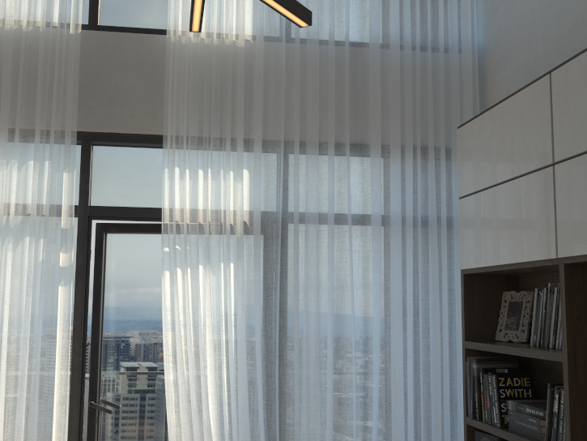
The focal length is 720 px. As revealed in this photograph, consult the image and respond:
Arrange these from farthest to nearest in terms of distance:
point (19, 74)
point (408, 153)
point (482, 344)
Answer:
point (408, 153) > point (19, 74) > point (482, 344)

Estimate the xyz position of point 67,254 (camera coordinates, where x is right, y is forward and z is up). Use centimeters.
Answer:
(-124, 389, -18)

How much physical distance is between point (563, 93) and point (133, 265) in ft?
8.73

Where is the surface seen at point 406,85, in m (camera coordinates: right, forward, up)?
(0.68, 4.36, 0.81)

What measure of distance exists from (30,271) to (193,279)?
88 cm

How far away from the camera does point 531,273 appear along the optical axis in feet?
12.4

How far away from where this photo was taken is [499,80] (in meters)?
4.28

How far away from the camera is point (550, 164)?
305 cm

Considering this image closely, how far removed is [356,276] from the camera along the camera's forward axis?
14.1 feet

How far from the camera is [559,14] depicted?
3.65 m

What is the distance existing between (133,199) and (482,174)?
2.02 metres

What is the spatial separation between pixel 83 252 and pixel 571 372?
2.66 m

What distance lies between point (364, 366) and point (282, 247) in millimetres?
838

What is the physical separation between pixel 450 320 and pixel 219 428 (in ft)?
5.02

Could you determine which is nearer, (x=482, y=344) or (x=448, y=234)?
(x=482, y=344)

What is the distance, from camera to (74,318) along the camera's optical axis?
408 cm

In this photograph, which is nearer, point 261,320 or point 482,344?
point 482,344

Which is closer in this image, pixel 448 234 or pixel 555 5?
pixel 555 5

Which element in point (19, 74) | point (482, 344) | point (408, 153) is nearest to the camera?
point (482, 344)

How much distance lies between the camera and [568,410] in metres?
2.87

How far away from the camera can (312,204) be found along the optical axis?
13.6 ft

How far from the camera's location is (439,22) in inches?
175

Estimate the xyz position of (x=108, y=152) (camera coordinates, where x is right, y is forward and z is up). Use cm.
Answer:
(-112, 429, 41)
